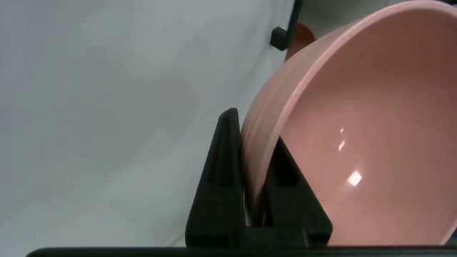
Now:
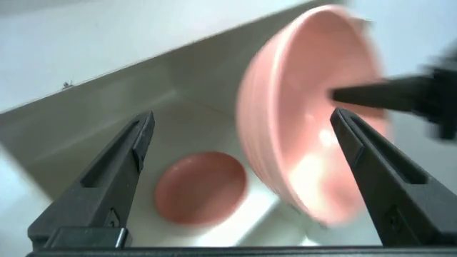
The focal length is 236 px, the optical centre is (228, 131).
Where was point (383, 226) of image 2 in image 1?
on the gripper
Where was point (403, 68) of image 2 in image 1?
out of view
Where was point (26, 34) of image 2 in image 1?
out of view
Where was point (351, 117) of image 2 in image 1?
on the gripper
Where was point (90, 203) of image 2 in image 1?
on the gripper
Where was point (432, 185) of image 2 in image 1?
on the gripper
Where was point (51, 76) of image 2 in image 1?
out of view
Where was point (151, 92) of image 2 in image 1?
out of view
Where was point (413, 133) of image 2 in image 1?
out of view
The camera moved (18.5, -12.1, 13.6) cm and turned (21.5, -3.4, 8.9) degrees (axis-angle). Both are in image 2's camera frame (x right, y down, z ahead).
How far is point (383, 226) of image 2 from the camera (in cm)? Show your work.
Match in image 1: it moves with the camera, so can't triangulate
Depth ≈ 8.8 cm
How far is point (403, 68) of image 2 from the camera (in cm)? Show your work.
Match in image 1: out of view, so can't triangulate
Depth ≈ 31.7 cm
